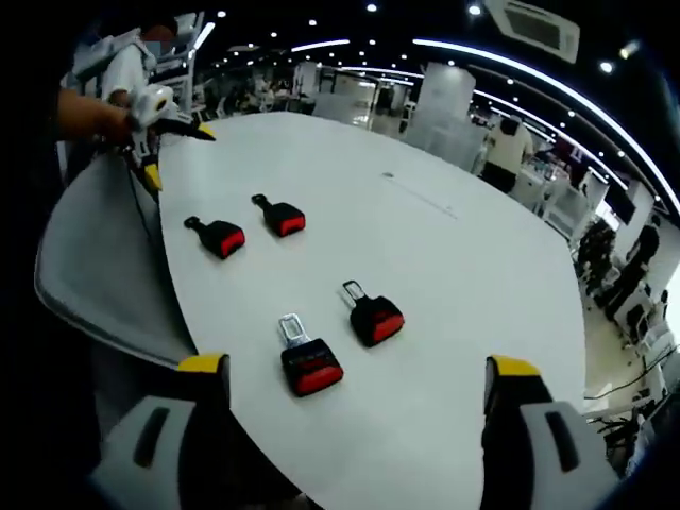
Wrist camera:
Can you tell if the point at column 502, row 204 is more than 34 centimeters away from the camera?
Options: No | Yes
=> Yes
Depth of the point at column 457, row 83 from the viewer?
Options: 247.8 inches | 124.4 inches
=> 124.4 inches
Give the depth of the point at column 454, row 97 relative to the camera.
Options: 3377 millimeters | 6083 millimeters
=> 3377 millimeters
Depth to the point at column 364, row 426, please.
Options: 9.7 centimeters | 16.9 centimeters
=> 16.9 centimeters
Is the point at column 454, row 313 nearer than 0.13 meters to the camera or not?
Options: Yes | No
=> No
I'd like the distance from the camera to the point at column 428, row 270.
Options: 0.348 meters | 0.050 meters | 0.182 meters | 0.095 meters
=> 0.348 meters
